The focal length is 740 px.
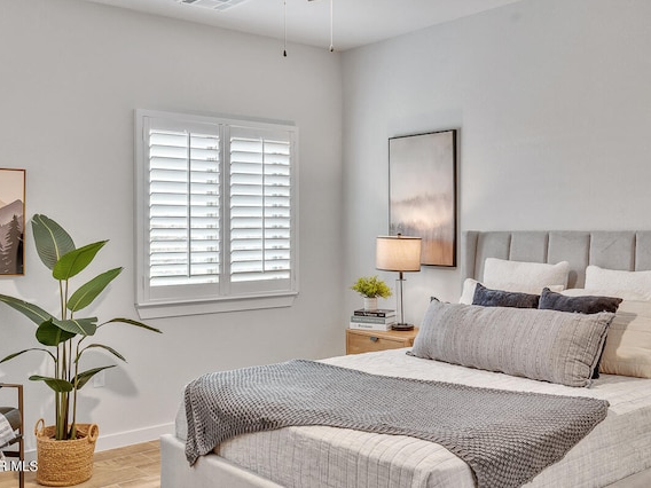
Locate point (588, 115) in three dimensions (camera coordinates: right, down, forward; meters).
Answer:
(1.44, -0.70, 4.02)

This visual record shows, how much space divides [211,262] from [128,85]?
1.24 metres

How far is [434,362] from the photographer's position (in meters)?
3.69

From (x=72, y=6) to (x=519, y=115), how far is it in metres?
2.71

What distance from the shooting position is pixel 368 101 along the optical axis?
541 centimetres

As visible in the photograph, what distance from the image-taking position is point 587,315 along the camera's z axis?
3230mm

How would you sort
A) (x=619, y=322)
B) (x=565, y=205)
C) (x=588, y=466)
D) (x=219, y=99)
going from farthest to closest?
(x=219, y=99), (x=565, y=205), (x=619, y=322), (x=588, y=466)

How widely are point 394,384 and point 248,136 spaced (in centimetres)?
249

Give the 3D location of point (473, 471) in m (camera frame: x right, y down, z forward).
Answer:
(0.45, 0.69, 2.23)

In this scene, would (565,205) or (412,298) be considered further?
(412,298)

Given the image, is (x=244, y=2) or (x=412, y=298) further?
(x=412, y=298)

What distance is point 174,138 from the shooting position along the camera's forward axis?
185 inches

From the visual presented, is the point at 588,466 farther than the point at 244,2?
No

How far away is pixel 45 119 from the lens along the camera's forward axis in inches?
166

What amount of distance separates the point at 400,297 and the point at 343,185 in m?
1.05

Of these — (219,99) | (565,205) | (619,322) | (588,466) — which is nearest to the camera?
(588,466)

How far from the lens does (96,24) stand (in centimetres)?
441

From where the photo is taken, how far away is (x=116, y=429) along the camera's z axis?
14.9ft

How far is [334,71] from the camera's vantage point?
18.3ft

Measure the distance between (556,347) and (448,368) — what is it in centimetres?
57

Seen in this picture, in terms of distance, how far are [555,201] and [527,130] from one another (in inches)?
18.4

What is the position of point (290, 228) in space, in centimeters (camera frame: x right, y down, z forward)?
(-25, -11, 534)

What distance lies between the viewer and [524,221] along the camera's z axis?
4.36m
